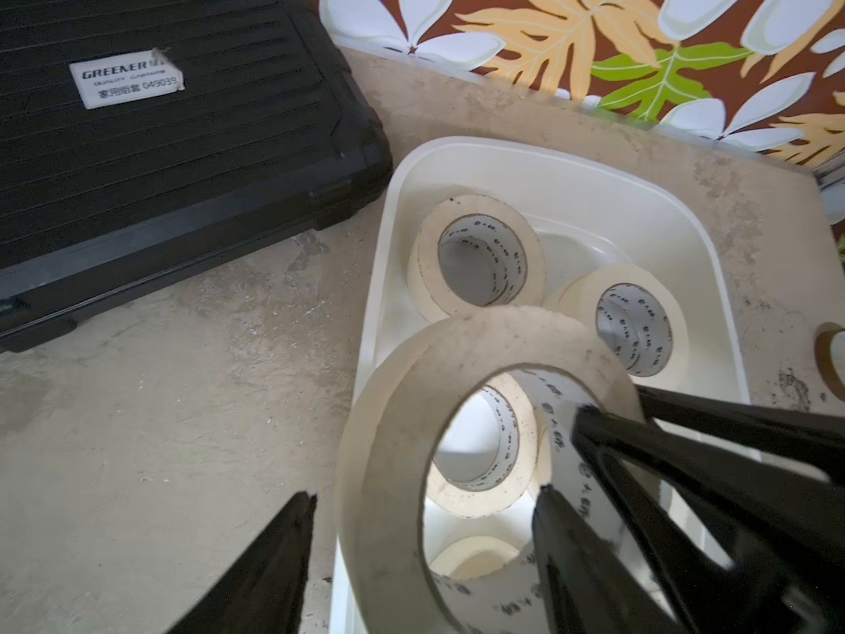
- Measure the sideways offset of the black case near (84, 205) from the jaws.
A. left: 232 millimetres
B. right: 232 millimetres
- A
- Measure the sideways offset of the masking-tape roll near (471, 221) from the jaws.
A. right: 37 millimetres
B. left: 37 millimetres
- A
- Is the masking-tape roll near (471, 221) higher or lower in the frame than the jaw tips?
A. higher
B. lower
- A
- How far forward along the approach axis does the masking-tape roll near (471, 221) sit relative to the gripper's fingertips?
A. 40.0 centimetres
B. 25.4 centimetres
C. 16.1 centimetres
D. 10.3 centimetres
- B
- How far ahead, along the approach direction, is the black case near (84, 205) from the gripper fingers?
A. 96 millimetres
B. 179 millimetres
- B
